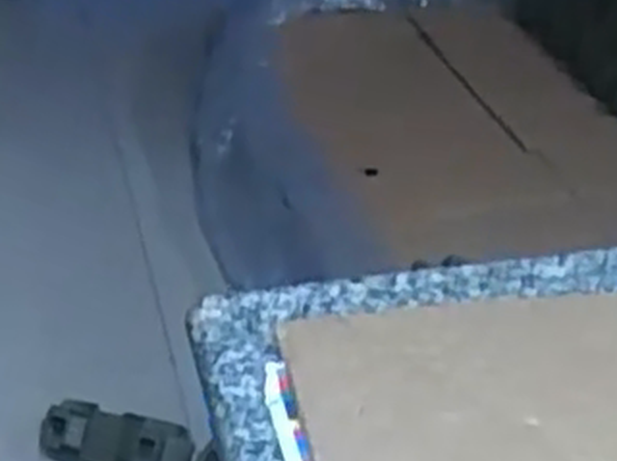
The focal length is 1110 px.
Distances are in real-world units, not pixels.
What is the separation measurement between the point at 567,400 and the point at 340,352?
83mm

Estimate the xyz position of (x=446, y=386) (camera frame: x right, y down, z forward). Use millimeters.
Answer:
(49, 56, 393)

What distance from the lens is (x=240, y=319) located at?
0.43 meters

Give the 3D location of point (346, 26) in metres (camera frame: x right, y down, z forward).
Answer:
(0.072, -0.391, 2.149)

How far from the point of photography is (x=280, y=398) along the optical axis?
39.0cm

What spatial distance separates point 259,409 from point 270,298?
2.55 inches

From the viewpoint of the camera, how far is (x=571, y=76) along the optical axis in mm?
2020

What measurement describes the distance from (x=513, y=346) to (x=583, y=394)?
33mm

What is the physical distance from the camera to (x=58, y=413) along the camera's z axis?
1313 millimetres

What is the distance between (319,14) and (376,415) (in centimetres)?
186.4

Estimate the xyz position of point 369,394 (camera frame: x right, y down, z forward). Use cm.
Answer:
(2.1, 5.8, 38.9)

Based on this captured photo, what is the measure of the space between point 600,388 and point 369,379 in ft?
0.27

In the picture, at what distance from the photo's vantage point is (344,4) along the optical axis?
2197 mm

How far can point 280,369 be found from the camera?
0.40 meters

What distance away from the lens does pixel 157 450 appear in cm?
128.9

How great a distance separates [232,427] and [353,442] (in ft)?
0.14

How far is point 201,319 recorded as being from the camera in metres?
0.43

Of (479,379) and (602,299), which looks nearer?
(479,379)

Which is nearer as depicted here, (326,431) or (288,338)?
(326,431)

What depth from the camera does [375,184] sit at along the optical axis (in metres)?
1.80
